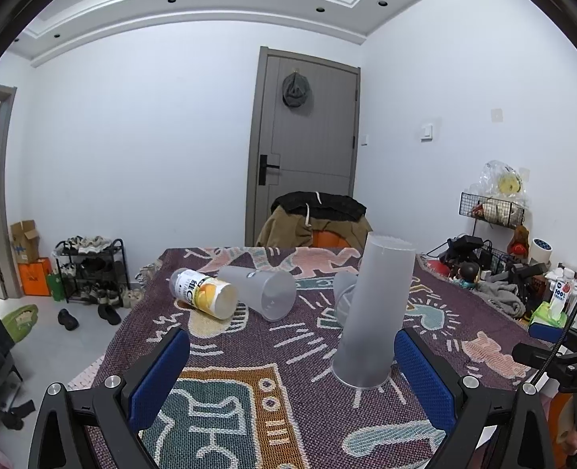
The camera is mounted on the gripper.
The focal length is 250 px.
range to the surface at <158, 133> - 1.5 meters.
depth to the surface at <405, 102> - 1.3 meters.
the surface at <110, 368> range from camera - 0.2 meters.
